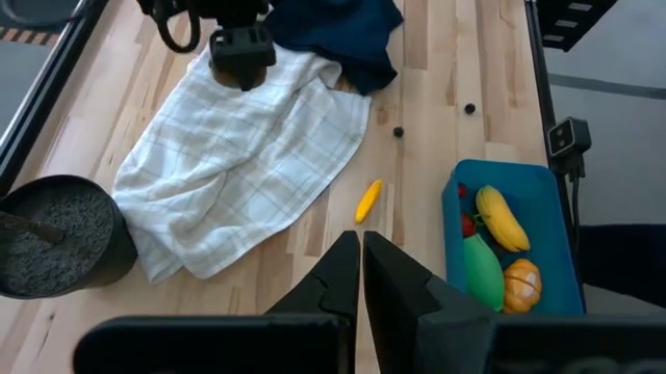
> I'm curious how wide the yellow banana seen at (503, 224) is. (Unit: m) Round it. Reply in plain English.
Close to 0.04 metres.
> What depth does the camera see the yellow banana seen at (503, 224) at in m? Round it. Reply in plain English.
About 0.42 metres from the camera.
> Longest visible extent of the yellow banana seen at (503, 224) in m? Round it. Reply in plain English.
It's 0.09 metres long.
